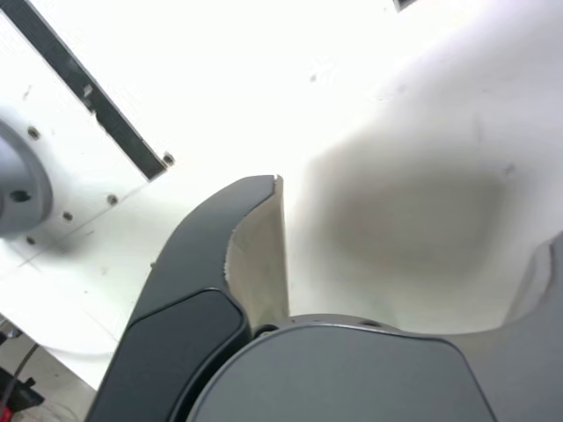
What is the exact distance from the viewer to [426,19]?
167 mm

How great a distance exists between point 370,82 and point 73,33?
177 millimetres

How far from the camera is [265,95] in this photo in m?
0.201

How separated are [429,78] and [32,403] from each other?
1.528m

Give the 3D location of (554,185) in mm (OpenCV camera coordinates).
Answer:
(158, -15, 194)

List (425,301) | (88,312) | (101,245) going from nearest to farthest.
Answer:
(425,301) < (101,245) < (88,312)

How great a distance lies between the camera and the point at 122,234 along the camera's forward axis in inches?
11.00

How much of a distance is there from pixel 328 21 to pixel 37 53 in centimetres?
18.1

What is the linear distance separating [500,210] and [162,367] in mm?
217

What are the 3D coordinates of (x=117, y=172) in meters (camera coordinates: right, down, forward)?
(-0.118, -0.028, 0.249)

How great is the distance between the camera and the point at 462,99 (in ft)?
0.596

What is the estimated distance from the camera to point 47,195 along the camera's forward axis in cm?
26.7

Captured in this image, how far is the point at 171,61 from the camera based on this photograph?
0.659 ft

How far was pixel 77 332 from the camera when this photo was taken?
1.199 ft

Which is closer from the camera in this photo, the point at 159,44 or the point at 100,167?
the point at 159,44

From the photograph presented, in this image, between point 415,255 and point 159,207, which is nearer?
point 415,255

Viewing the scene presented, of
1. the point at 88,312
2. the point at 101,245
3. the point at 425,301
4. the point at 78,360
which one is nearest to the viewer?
the point at 425,301

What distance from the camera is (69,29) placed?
20.3 cm

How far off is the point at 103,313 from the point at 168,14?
284mm

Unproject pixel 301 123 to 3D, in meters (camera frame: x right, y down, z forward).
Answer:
(0.013, -0.053, 0.205)

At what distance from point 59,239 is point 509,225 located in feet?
1.136

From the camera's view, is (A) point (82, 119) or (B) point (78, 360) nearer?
(A) point (82, 119)

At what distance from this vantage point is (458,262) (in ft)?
0.763
